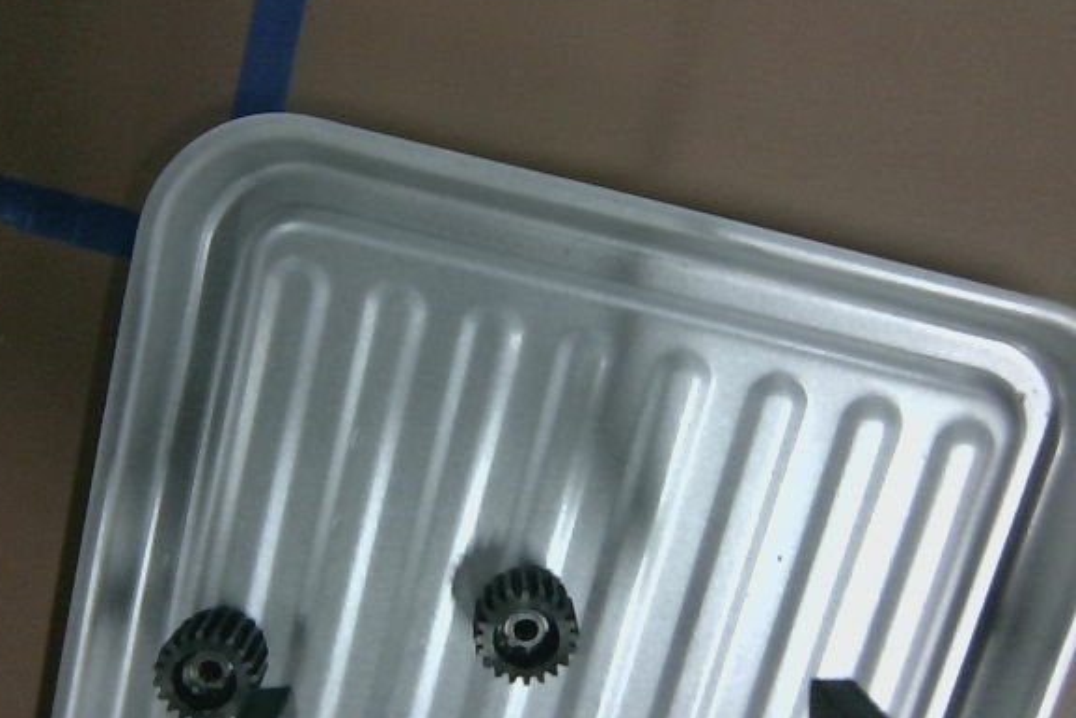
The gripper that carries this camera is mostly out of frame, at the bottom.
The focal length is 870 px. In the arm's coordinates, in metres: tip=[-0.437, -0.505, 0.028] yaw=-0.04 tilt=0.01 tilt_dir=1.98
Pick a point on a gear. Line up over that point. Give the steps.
Gear: pixel (526, 625)
Spot straight below the gripper: (541, 670)
Gap right in the image ≈ -0.002 m
Gap up in the image ≈ 0.008 m
Image right, in the arm's axes = (cos(yaw), sin(yaw)) = (cos(-0.04), sin(-0.04)) = (0.999, -0.040)
Image up, in the arm's axes = (-sin(yaw), cos(yaw)) = (0.040, 0.999)
Move = gap right · image right + gap up · image up = -0.002 · (0.999, -0.040) + 0.008 · (0.040, 0.999) = (-0.002, 0.008) m
Target = tip + move = (-0.437, -0.505) + (-0.002, 0.008) = (-0.439, -0.497) m
Distance to move = √((-0.002)² + 0.008²) = 0.008 m
Already lined up (within 0.02 m)? 0.008 < 0.02, so yes
